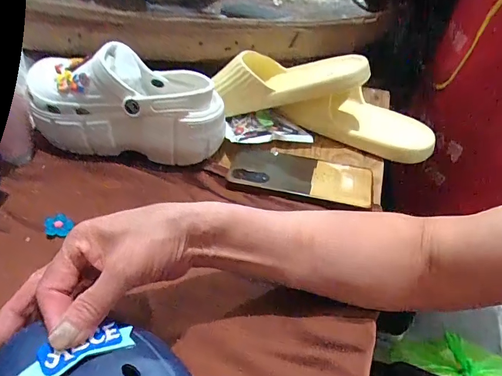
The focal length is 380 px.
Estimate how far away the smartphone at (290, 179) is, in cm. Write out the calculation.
Opposite edges: (231, 162), (372, 190)
Real span across the view ≈ 16.7 cm
Span in the image = sqrt((372 - 231)^2 + (190 - 162)^2) = 144 px
Distance from the camera = focal length * real span / span in the image = 380 * 16.7 / 144 = 44.1 cm
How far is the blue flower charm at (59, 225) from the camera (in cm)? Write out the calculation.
Opposite edges: (43, 225), (74, 225)
Real span across the view ≈ 3.1 cm
Span in the image = 74 - 43 = 31 px
Distance from the camera = focal length * real span / span in the image = 380 * 3.1 / 31 = 38.0 cm
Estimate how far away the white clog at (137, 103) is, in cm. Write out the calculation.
Opposite edges: (26, 89), (224, 112)
Real span across the view ≈ 23.8 cm
Span in the image = sqrt((224 - 26)^2 + (112 - 89)^2) = 199 px
Distance from the camera = focal length * real span / span in the image = 380 * 23.8 / 199 = 45.4 cm
